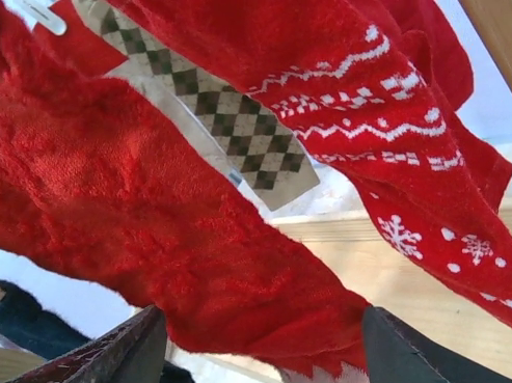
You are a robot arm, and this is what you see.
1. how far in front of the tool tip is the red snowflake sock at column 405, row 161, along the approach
1.3 in
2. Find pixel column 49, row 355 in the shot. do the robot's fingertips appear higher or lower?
higher
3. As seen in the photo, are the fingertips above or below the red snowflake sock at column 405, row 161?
below
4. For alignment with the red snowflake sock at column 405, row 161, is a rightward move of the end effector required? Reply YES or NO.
YES
